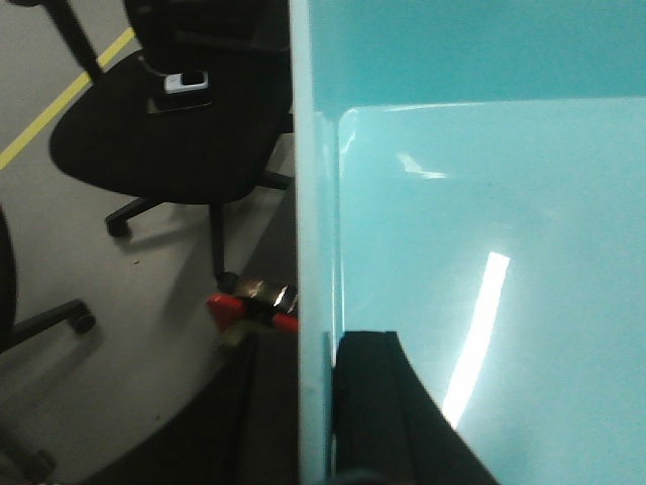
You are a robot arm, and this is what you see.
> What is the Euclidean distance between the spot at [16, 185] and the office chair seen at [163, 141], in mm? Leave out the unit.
959
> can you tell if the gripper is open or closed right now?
i can't tell for sure, since the dark shape at the bottom edge doesn't clearly show the jaws.
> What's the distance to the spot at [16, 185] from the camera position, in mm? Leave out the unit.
1736
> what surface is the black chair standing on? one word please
floor
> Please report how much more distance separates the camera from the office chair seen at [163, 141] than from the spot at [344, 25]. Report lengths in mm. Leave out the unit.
886
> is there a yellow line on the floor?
yes, there is
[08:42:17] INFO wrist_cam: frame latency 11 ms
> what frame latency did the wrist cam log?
11 ms
